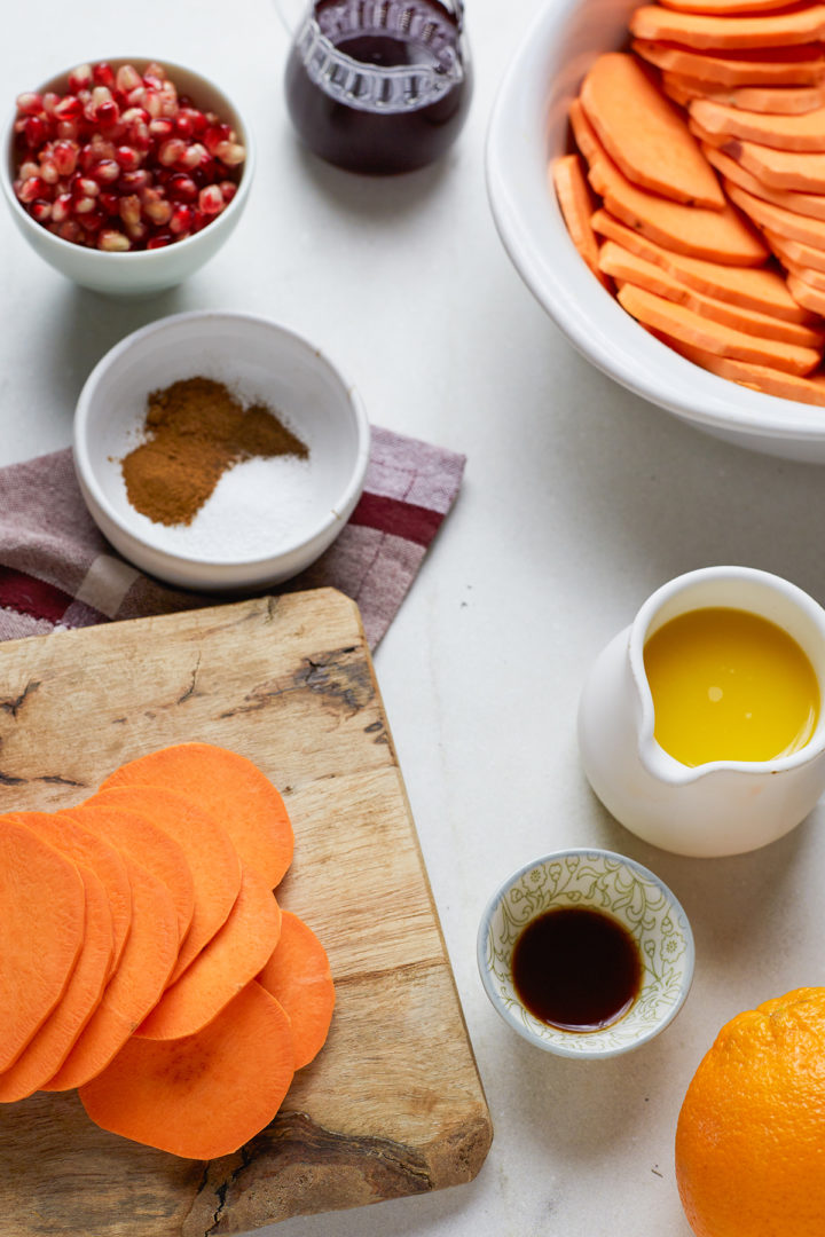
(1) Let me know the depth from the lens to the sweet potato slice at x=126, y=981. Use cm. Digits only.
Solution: 53.7
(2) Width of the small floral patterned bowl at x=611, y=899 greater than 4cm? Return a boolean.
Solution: True
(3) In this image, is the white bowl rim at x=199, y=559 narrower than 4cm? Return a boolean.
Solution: False
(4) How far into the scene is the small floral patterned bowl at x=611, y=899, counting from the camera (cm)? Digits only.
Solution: 58.7
